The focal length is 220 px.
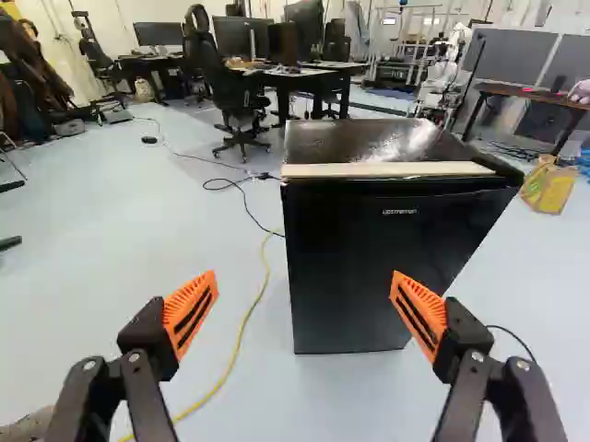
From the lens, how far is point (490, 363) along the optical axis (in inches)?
4.08

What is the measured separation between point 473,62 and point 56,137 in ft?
18.409

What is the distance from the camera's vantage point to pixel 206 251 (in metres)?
1.343

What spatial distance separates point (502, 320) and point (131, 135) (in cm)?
433.7

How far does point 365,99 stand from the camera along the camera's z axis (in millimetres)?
4832

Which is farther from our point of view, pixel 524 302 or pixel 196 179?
pixel 196 179

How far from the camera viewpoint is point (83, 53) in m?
3.980

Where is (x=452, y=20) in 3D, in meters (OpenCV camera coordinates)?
(3.507, -5.038, 5.015)

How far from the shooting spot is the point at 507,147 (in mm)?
2740

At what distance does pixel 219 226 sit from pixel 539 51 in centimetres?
364.4

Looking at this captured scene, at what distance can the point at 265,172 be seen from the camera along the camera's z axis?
7.076 feet

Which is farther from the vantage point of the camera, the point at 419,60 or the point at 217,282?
the point at 419,60

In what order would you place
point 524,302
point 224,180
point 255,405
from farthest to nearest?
point 224,180
point 524,302
point 255,405

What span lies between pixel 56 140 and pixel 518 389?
4.849 m

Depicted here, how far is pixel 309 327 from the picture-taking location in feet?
2.468

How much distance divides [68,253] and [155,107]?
435.9cm

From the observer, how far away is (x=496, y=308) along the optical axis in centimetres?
108.7

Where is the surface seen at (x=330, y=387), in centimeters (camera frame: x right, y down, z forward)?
(9.6, 58.3, 81.8)

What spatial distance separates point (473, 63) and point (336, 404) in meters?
3.510

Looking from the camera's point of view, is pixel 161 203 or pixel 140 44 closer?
pixel 161 203

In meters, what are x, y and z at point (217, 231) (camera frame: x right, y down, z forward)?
(-0.592, 0.001, 1.480)

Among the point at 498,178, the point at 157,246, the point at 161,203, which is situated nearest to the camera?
the point at 498,178

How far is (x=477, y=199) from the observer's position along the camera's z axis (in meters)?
0.435
